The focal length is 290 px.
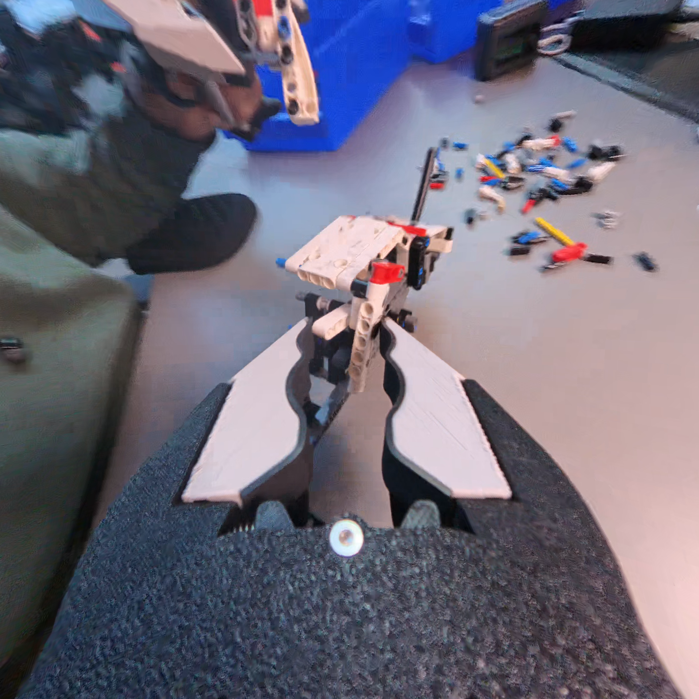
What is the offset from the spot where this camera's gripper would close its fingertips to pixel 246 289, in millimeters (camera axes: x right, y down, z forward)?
(-109, -49, 158)

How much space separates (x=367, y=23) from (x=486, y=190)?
299 millimetres

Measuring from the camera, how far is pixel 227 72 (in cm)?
13.6

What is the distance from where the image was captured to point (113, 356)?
0.25 m

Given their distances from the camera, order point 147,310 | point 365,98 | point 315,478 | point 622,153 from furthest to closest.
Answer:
1. point 365,98
2. point 147,310
3. point 622,153
4. point 315,478

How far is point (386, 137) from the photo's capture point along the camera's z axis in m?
0.40

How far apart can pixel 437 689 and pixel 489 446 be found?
0.05 m

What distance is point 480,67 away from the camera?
0.40 m

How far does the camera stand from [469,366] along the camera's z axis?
0.20 m

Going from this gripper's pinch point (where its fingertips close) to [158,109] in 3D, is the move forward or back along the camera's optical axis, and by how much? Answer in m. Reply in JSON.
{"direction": "forward", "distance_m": 0.084}

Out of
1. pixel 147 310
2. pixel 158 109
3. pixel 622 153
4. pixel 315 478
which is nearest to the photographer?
pixel 315 478

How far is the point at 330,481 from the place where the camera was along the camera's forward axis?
0.624 feet

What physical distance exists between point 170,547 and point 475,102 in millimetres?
529

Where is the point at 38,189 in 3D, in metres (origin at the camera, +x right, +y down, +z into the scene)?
(-0.316, -0.163, 0.297)

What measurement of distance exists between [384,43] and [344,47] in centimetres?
11.3

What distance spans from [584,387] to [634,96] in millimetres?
357

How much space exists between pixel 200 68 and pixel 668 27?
0.57 m

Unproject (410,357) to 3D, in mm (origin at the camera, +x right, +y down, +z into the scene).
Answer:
(22, 3, 106)

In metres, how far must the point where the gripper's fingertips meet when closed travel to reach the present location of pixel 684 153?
0.34

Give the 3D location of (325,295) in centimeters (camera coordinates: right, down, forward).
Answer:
(-2.3, -5.1, 27.6)

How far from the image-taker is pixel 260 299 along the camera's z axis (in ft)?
0.97

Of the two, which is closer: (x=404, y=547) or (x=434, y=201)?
(x=404, y=547)

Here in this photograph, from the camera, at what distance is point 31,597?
162 millimetres

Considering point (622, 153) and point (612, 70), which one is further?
point (612, 70)

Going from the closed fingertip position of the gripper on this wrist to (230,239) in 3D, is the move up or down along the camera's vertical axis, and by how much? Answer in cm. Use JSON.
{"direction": "up", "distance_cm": 11.5}

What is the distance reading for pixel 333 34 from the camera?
51.8 cm

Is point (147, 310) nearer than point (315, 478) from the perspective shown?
No
